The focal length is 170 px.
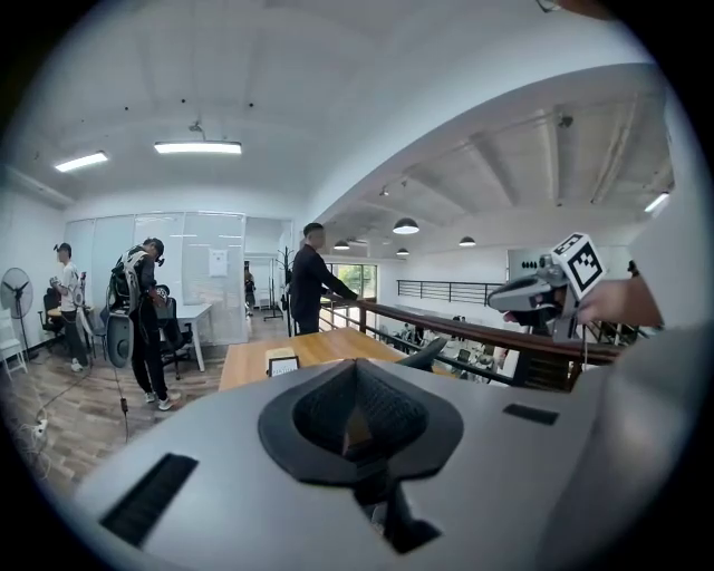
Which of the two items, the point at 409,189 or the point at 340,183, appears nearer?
the point at 340,183

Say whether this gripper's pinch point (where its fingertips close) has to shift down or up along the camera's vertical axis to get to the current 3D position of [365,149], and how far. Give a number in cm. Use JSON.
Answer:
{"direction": "up", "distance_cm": 130.5}

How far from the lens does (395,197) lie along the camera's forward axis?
4677 millimetres

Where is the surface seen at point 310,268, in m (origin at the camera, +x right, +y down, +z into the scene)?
(-0.429, -0.115, 1.579)

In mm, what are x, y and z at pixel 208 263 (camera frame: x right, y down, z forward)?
(-2581, -288, 2393)

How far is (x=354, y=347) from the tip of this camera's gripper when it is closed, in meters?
1.088

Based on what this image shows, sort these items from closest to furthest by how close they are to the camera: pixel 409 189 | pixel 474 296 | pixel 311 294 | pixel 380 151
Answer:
pixel 380 151 → pixel 311 294 → pixel 409 189 → pixel 474 296

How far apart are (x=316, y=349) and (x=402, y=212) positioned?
18.824ft

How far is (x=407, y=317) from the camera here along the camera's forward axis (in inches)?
45.84

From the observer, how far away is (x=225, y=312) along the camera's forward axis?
260.1 centimetres

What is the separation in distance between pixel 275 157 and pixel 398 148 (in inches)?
112.31

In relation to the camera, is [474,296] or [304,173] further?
[474,296]

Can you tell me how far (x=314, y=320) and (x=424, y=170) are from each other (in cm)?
392.8

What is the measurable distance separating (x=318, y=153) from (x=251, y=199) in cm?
148.8

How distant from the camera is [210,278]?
2.431 meters

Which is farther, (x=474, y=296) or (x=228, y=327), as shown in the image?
(x=474, y=296)

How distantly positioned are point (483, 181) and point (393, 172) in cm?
393.6

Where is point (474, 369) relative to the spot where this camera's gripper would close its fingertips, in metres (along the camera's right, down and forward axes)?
(0.618, 0.418, 0.606)

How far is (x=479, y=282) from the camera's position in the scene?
5434 millimetres

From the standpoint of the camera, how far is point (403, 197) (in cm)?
464.6

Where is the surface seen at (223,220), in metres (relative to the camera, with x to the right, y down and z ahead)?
(-2.374, -1.082, 2.490)

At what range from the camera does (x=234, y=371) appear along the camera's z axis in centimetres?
71.0

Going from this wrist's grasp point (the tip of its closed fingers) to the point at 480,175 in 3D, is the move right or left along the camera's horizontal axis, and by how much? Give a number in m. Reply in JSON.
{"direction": "right", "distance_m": 3.025}

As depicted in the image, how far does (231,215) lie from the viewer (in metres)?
2.548

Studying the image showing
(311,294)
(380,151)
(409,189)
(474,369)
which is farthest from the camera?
(409,189)

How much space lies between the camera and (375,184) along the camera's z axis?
1518 mm

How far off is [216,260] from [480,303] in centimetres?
779.7
